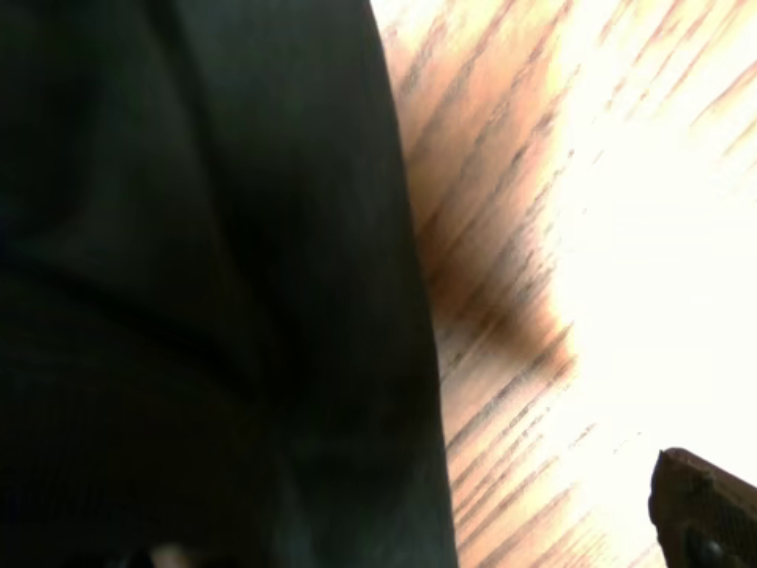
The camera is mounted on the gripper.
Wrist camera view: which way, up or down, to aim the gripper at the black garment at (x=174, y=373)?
up
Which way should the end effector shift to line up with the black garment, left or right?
left
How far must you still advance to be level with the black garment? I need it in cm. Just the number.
1.5
